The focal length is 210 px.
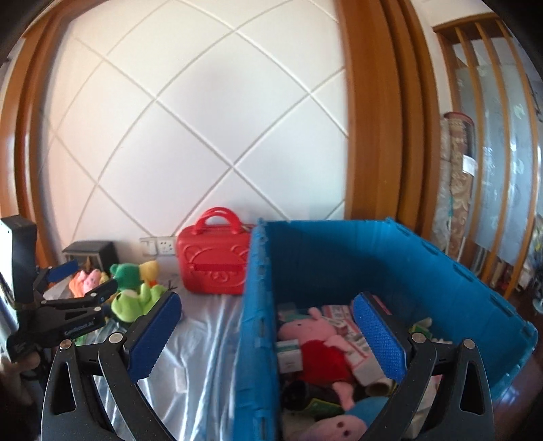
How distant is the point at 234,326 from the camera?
1.835ft

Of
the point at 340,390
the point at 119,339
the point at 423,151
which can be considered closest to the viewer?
the point at 119,339

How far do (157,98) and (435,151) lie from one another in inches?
45.96

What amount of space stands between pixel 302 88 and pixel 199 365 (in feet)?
3.148

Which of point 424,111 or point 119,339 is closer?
point 119,339

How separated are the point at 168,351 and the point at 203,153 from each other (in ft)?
2.141

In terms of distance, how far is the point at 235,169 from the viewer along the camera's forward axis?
2.408ft

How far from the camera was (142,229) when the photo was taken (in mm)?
748

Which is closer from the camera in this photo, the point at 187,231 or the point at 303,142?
the point at 187,231

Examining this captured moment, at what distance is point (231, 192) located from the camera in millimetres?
760

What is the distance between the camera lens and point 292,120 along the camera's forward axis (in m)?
0.700

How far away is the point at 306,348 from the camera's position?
0.333 meters

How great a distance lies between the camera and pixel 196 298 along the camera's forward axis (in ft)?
2.257

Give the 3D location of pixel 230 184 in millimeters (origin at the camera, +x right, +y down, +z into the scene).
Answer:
(-134, -173, 750)

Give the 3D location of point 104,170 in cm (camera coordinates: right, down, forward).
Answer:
(-66.4, -25.1, 63.6)

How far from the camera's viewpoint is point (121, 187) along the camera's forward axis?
67.6 cm

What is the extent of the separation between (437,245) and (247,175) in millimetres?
954

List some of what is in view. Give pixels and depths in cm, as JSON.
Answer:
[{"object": "red dress", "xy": [316, 343], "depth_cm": 34.0}, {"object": "blue plastic crate", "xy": [339, 258], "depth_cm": 59.4}]
